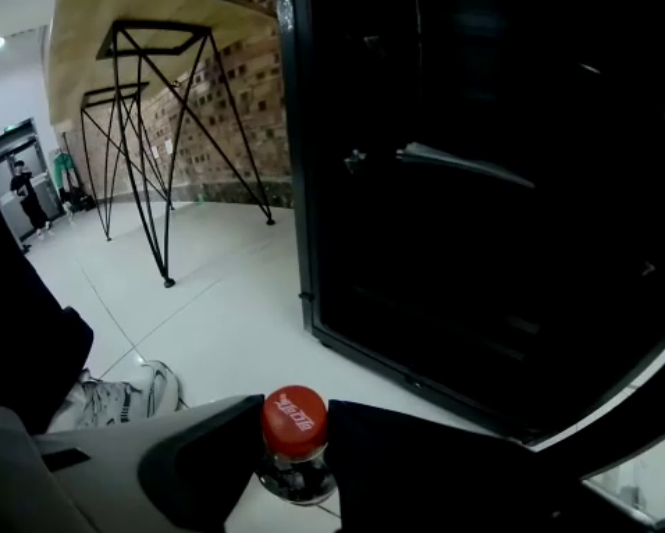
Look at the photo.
Input: Check whether the distance from the camera to the surface at 209,295 is below 100 centimeters.
Output: yep
Input: What is the distance between the camera and the surface at 320,315? Give it in cm.
Output: 29.6 centimeters
Input: camera to the shoe seen at 125,400 distance pls
Give it in cm.
Output: 14.9 centimeters
Input: Who is nearer to the camera, the surface at 230,298 or the surface at 278,174?
Output: the surface at 230,298
Input: How far from the camera would you say the surface at 252,152 is? Give it in cm.
Output: 88.6 centimeters
